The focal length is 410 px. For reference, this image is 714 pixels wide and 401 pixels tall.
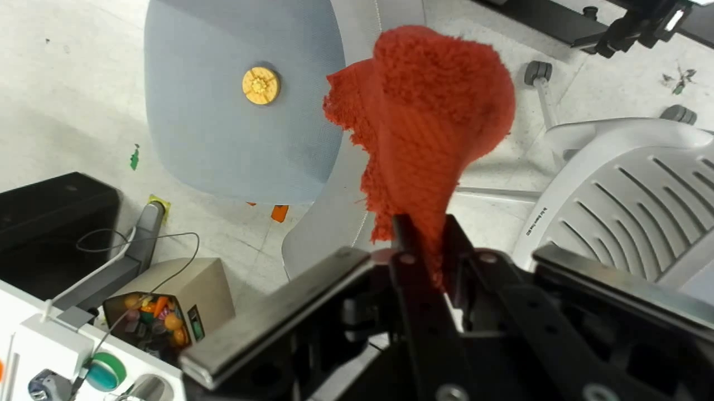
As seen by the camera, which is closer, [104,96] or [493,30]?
[493,30]

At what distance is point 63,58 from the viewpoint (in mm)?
1380

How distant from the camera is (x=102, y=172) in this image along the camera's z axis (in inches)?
58.59

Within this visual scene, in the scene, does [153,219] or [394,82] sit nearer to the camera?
[394,82]

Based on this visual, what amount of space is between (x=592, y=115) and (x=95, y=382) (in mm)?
1392

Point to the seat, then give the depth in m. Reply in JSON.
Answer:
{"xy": [212, 128], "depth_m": 0.872}

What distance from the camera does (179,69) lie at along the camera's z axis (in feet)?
2.774

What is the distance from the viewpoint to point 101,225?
144.2 cm

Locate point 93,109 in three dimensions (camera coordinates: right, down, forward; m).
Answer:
(-0.909, -0.316, 1.419)

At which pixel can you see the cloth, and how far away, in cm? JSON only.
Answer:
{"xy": [440, 100], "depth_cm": 14.0}

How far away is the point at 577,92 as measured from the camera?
3.735 ft

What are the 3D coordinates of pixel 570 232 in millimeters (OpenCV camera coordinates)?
(333, 50, 637)

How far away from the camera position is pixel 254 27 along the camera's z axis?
2.596 feet

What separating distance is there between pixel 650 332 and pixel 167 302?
144.5cm

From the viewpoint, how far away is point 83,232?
1.352m

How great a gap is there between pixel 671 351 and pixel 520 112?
3.943 feet

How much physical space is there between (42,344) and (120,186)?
0.773 m

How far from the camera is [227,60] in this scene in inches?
32.30
